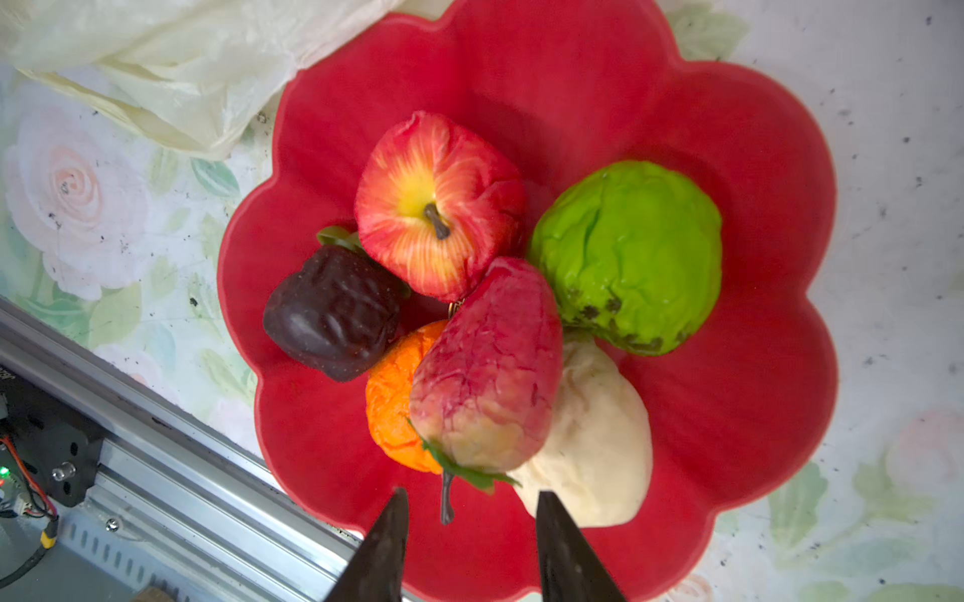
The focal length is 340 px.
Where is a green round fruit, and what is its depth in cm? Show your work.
Location: (625, 255)
Edges: (541, 217), (720, 289)
Apparent size = sqrt((720 - 541)^2 + (289 - 217)^2) = 193 px
Physical size ≈ 6.6 cm
Distance = focal length * physical size / apparent size = 340 * 6.6 / 193 = 11.6 cm
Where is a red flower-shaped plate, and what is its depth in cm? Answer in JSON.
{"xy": [731, 156], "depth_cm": 12.4}
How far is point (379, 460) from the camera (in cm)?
19.2
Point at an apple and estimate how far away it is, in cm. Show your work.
Location: (438, 203)
Edges: (370, 154), (501, 255)
Apparent size = sqrt((501 - 370)^2 + (255 - 154)^2) = 165 px
Physical size ≈ 5.9 cm
Distance = focal length * physical size / apparent size = 340 * 5.9 / 165 = 12.2 cm
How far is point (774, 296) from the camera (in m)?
0.128
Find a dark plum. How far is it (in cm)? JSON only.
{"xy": [334, 312], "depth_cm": 13.7}
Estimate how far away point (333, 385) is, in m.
0.187
